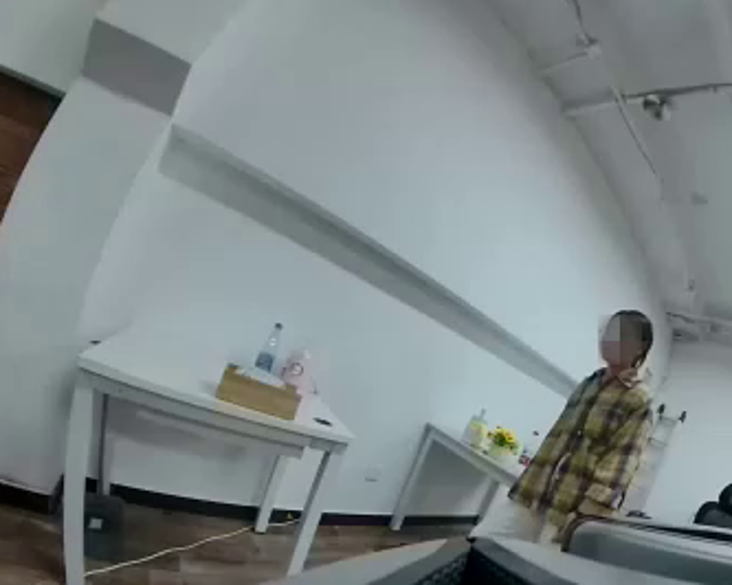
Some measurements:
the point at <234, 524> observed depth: 135 cm
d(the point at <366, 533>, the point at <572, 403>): 139 cm
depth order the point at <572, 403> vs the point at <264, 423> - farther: the point at <572, 403>
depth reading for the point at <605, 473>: 76 cm
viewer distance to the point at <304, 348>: 142 cm
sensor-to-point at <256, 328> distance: 147 cm
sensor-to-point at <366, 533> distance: 161 cm
